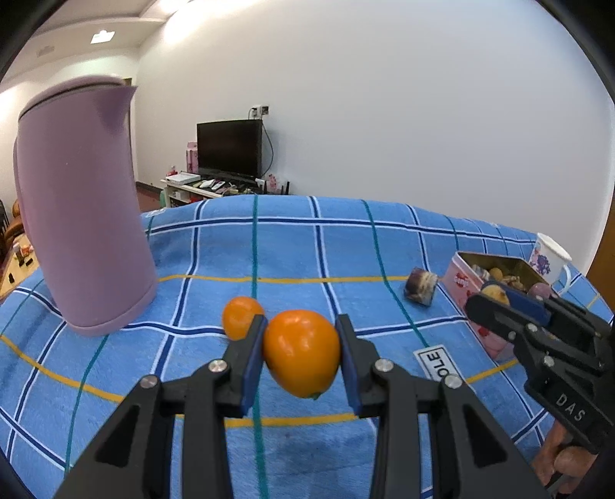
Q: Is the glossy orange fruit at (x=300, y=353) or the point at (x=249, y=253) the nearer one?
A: The glossy orange fruit at (x=300, y=353), by the look of it.
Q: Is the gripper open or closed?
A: The gripper is open, with its fingers held apart.
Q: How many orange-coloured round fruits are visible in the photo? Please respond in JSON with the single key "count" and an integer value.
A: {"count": 2}
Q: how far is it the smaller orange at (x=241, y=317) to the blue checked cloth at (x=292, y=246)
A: They're about 5.1 inches apart.
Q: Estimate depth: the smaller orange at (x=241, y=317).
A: The camera is 6.8 inches from the smaller orange at (x=241, y=317).
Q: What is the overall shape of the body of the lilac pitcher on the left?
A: Tall and roughly cylindrical
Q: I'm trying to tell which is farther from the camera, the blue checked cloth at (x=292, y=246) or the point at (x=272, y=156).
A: The point at (x=272, y=156), by depth.
